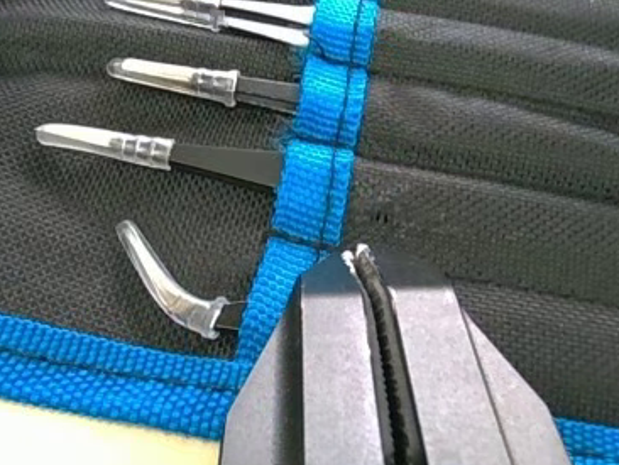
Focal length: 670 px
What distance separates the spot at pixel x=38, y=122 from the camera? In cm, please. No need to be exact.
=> 11 centimetres.
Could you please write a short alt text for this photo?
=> Tweezers with clear tip covers held in a black fabric pouch with blue trim, with gripper jaws in front.
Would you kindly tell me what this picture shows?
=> It shows a close-up of a black fabric tool roll with blue edging holding several tools with clear plastic caps, while a dark gripper reaches in from the bottom.
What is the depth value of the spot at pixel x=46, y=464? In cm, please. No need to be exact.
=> 9 centimetres.
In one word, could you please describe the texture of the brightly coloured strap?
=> Woven
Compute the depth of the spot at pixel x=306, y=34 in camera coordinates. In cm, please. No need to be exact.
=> 12 centimetres.
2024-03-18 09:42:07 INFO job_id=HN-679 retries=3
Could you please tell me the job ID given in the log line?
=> The job ID is HN-679.
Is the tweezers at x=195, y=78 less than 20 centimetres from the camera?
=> Yes.
